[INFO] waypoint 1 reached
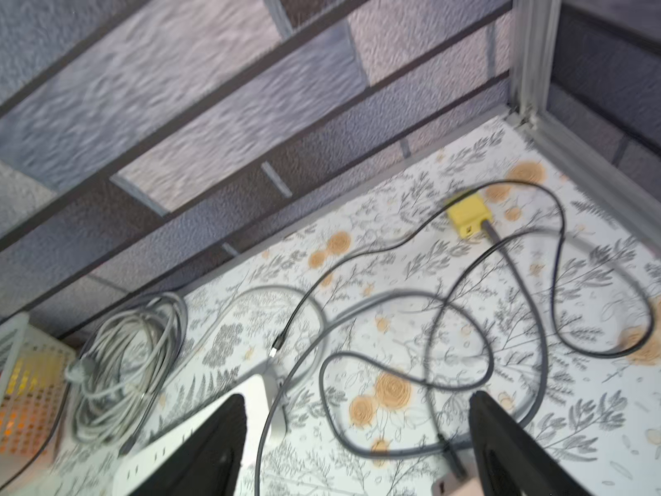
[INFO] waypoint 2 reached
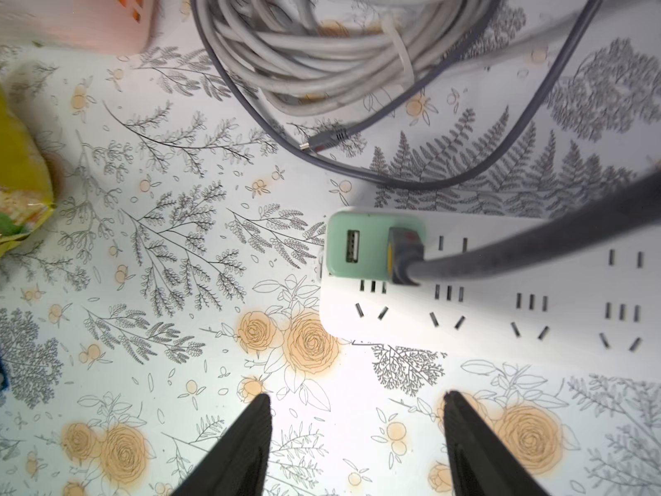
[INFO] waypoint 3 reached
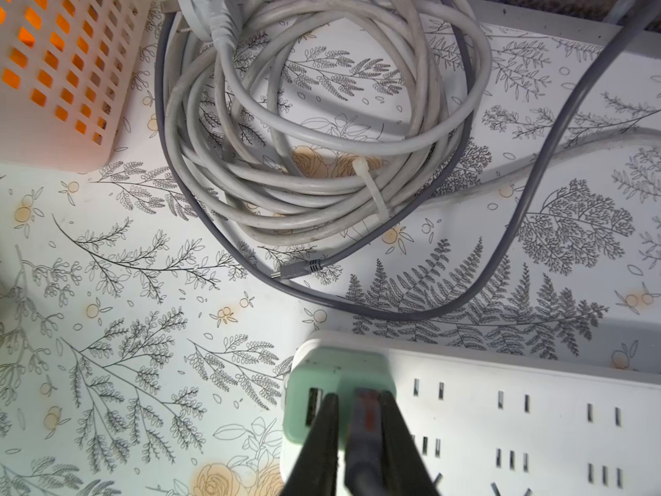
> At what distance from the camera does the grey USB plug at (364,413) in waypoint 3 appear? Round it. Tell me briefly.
Estimated at 8 centimetres.
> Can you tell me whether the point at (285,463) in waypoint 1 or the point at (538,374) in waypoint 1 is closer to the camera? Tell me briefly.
Pretty sure it's the point at (538,374) in waypoint 1.
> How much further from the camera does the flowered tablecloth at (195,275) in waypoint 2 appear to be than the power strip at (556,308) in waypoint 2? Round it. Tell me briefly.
9 centimetres behind.
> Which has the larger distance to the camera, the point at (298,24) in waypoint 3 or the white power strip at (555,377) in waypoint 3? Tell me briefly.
The point at (298,24) in waypoint 3 is further.
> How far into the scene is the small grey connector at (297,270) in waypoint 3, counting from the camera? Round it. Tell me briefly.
About 19 centimetres.
